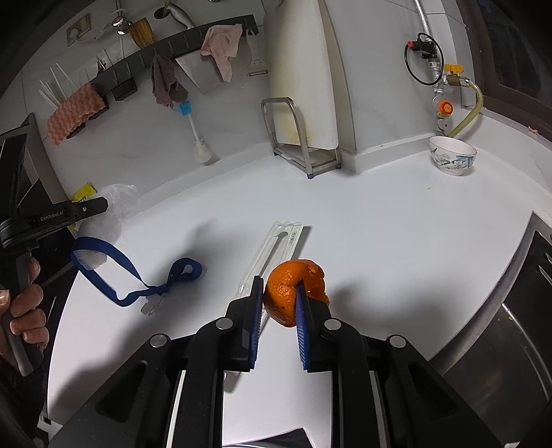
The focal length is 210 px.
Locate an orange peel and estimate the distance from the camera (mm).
(290, 286), 112 mm
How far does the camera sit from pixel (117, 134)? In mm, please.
around 404 mm
